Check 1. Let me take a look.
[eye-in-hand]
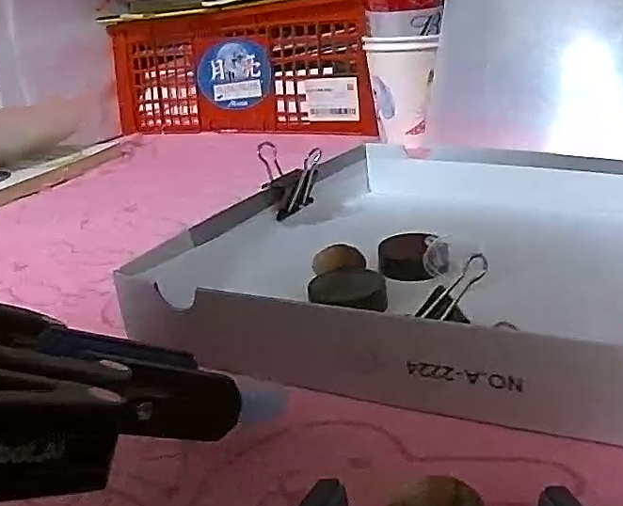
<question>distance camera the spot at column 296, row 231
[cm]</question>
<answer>38.3 centimeters</answer>
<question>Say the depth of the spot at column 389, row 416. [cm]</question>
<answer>22.0 centimeters</answer>
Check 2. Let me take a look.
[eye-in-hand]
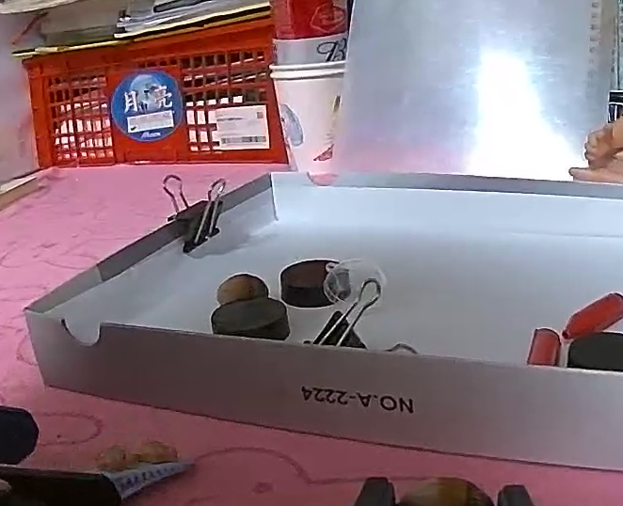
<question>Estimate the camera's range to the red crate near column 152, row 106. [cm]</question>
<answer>74.6 centimeters</answer>
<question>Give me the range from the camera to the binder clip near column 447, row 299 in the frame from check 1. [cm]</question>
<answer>25.8 centimeters</answer>
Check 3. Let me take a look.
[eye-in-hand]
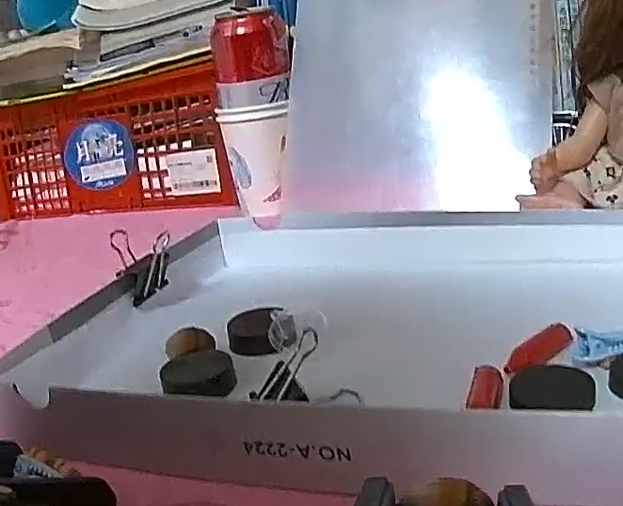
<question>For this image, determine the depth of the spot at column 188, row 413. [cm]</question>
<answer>22.7 centimeters</answer>
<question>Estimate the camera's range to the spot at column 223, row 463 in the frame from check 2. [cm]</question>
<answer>22.0 centimeters</answer>
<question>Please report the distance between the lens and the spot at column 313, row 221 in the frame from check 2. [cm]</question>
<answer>45.2 centimeters</answer>
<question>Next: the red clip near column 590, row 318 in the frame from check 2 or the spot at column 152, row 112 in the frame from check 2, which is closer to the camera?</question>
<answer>The red clip near column 590, row 318 in the frame from check 2</answer>
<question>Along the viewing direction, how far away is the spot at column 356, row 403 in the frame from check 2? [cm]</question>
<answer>21.5 centimeters</answer>
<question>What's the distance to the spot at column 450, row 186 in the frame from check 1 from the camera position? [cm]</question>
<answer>42.5 centimeters</answer>
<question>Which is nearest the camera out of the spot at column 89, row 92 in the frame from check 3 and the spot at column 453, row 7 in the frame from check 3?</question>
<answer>The spot at column 453, row 7 in the frame from check 3</answer>
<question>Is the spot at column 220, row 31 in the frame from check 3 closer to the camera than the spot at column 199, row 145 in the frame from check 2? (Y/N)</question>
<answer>Y</answer>
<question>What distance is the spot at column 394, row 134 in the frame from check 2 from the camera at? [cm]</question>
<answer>57.2 centimeters</answer>
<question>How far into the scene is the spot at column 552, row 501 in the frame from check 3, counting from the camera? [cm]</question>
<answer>19.1 centimeters</answer>
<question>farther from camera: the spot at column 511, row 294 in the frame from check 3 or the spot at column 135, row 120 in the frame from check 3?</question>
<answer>The spot at column 135, row 120 in the frame from check 3</answer>
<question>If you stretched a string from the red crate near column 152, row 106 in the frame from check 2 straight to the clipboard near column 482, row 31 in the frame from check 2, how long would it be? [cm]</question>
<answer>36.7 centimeters</answer>
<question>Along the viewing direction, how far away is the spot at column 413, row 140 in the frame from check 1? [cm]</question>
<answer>59.9 centimeters</answer>
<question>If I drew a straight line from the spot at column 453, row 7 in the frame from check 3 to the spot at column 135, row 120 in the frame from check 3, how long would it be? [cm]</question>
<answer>34.4 centimeters</answer>
